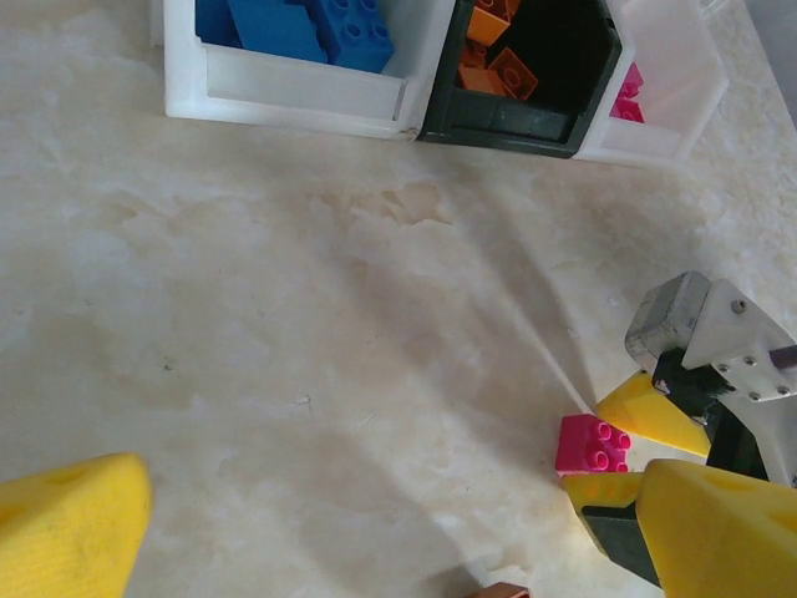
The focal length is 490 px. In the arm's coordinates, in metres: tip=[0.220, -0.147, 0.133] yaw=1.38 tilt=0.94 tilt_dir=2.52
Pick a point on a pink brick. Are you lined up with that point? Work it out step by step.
Pink brick: at (592, 444)
Where the gripper would land if lowered vertically: (241, 485)
Gap right in the picture: about 0.176 m
Gap up in the picture: about 0.023 m
Picture right, in the arm's axes = (cos(yaw), sin(yaw)) = (cos(1.38), sin(1.38)) = (0.190, 0.982)
Picture up, in the arm's axes = (-sin(yaw), cos(yaw)) = (-0.982, 0.190)
Move = gap right * picture right + gap up * picture up = 0.176 * (0.190, 0.982) + 0.023 * (-0.982, 0.190) = (0.011, 0.177) m
New position = tip + move = (0.220, -0.147) + (0.011, 0.177) = (0.231, 0.030) m
Length of the move = sqrt(0.011^2 + 0.177^2) = 0.177 m
Lined up (within 0.02 m)? 0.177 >= 0.02, so no
